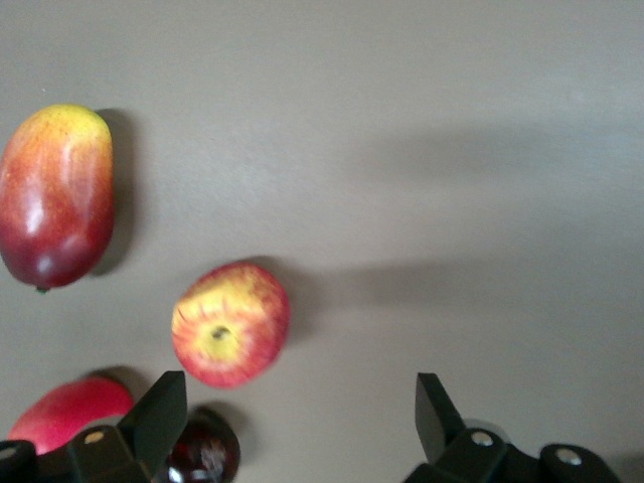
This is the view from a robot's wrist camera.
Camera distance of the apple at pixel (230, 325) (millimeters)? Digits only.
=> 226
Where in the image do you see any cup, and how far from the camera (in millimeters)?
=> cup not visible
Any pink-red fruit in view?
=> yes
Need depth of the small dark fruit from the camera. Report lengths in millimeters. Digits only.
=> 260
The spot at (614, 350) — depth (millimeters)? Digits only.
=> 265
